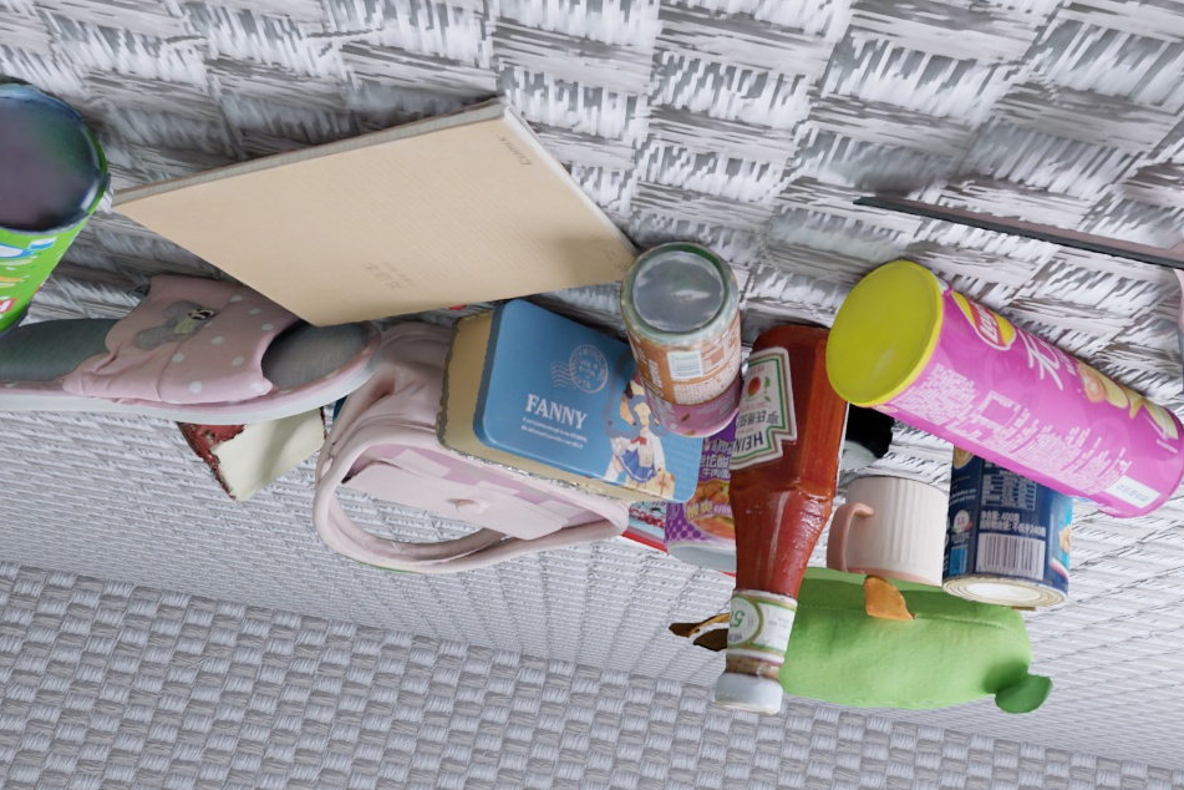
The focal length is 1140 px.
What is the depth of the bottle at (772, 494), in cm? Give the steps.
Opposite edges: (802, 324), (750, 710)
Real span ≈ 20.9 cm
Apparent span = √((802 − 750)² + (710 − 324)²) = 389 px
Depth = focal length × real span / apparent span = 1140 × 20.9 / 389 = 61.2 cm
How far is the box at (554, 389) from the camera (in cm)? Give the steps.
Opposite edges: (446, 363), (703, 441)
Real span ≈ 16.0 cm
Apparent span = √((703 − 446)² + (441 − 363)²) = 269 px
Depth = focal length × real span / apparent span = 1140 × 16.0 / 269 = 67.8 cm
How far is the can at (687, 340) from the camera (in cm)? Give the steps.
Opposite edges: (678, 242), (687, 437)
Real span ≈ 10.4 cm
Apparent span = √((687 − 678)² + (437 − 242)²) = 195 px
Depth = focal length × real span / apparent span = 1140 × 10.4 / 195 = 60.8 cm
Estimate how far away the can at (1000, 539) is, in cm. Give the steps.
Opposite edges: (984, 459), (984, 603)
Real span ≈ 8.8 cm
Apparent span = 603 − 459 = 144 px
Depth = focal length × real span / apparent span = 1140 × 8.8 / 144 = 69.7 cm
